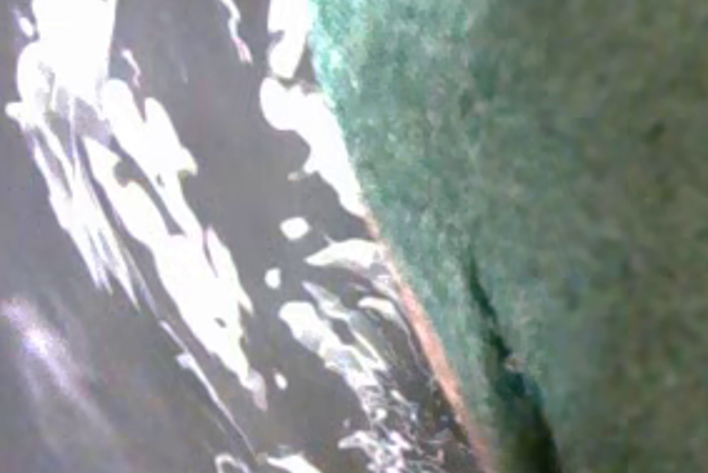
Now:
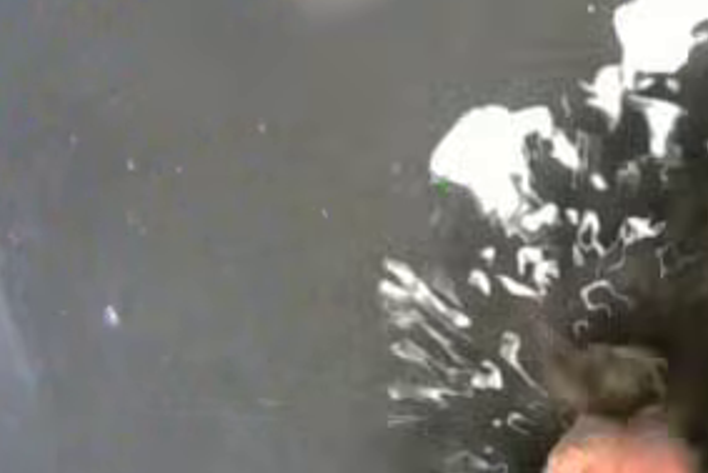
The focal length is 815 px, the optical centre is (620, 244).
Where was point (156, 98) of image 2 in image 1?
out of view
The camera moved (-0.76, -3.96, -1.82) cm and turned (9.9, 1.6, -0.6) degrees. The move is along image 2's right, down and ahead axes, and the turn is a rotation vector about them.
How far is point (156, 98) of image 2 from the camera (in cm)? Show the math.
Match in image 1: out of view, so can't triangulate
Estimated depth ~ 10.0 cm
